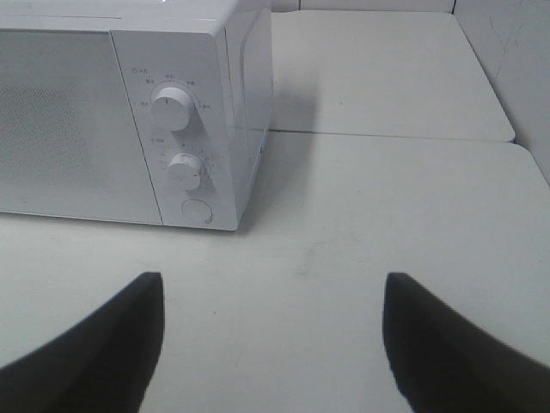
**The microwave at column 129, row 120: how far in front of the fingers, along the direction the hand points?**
32.1 centimetres

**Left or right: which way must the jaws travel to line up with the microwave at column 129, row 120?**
left

